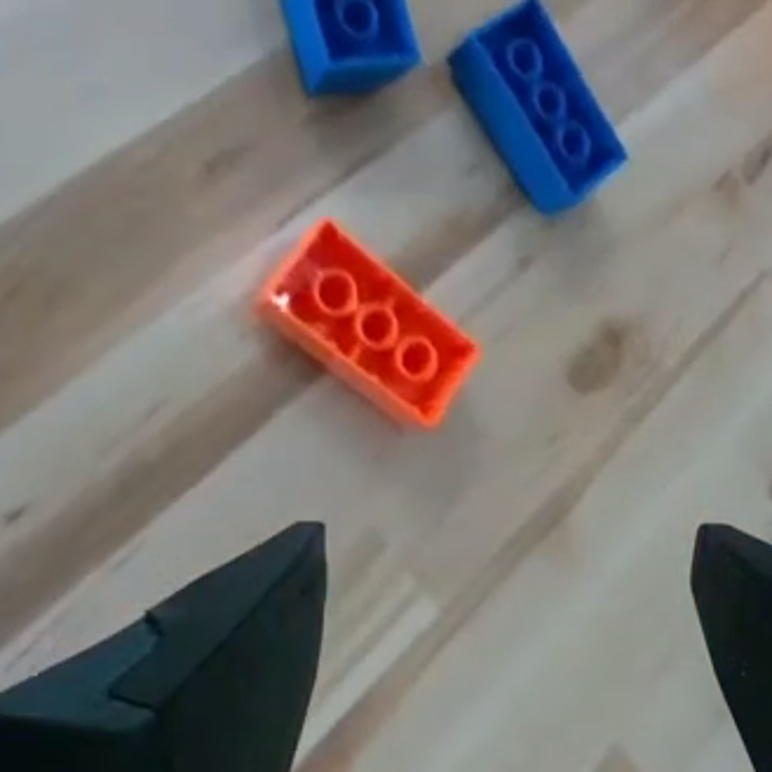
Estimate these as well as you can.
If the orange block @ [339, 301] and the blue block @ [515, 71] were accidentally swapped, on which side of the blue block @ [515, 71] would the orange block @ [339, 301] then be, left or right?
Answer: Right
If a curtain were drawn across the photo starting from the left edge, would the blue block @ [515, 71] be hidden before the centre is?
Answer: No
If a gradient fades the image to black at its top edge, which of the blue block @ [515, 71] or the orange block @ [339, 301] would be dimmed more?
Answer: The blue block
